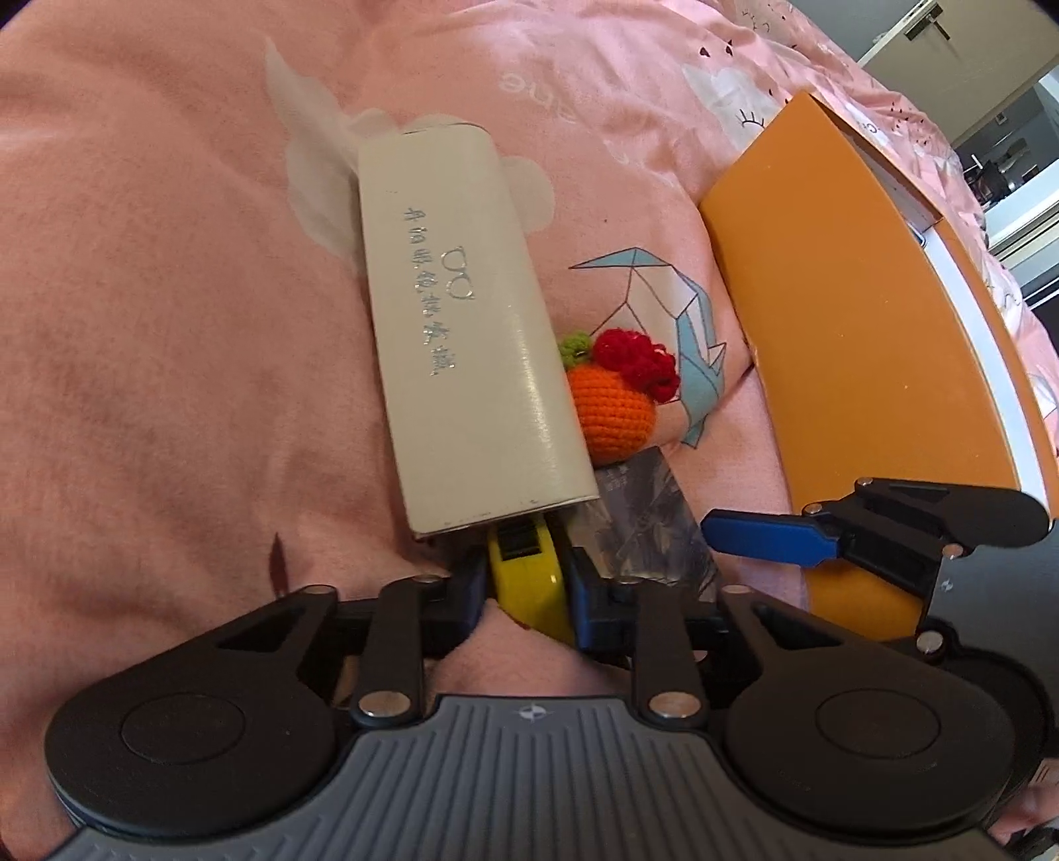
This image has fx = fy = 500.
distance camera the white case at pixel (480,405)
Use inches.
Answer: 5.7
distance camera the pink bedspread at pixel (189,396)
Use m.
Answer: 0.081
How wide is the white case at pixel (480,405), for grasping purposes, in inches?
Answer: 2.2
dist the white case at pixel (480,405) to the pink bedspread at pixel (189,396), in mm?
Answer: 83
